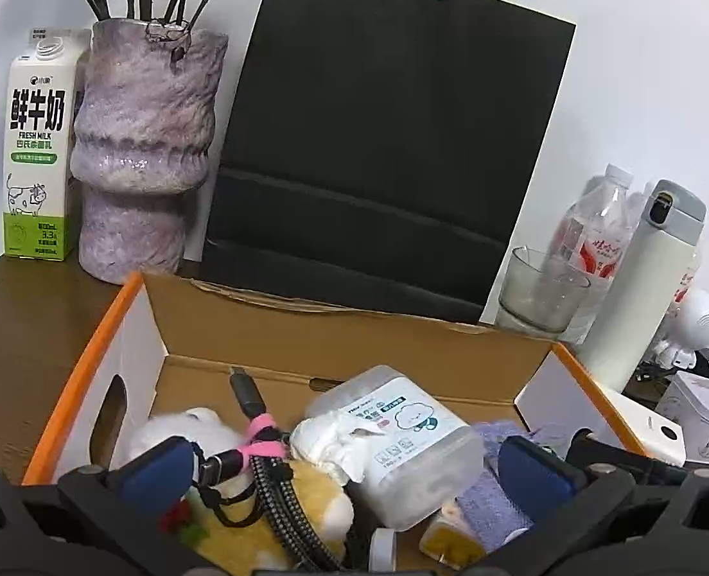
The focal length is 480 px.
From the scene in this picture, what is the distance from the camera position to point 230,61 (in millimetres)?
431

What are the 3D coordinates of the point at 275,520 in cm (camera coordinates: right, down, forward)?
(-3.1, 9.1, 17.1)

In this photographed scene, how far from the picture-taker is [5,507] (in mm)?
64

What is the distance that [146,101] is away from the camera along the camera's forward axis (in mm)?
343

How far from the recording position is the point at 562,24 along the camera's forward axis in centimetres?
32.4

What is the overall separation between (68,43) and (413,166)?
34.9 cm

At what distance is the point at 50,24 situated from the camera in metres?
0.41

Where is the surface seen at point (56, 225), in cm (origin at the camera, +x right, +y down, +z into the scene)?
(-29.7, -6.7, 41.1)

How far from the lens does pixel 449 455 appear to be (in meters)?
0.23

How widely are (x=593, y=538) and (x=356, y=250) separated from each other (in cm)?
35.8

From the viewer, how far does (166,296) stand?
0.31 m

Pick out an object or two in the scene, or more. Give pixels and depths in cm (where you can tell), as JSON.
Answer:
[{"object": "tissue pack", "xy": [401, 444], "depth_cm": 22.7}, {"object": "bundled cable", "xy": [258, 436]}, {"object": "plush toy", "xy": [237, 512], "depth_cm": 17.5}, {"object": "paper bag", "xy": [389, 149], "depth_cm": 38.5}, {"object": "cardboard box", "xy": [332, 342], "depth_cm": 34.8}, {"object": "vase", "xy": [146, 149], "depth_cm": 36.2}]

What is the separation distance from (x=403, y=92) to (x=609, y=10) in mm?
294

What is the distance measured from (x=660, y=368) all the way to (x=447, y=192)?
407 millimetres

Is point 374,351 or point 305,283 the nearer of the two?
point 374,351

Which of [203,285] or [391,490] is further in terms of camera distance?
[203,285]

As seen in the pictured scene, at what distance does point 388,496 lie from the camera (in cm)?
21.2

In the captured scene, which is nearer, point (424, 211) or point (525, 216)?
point (424, 211)
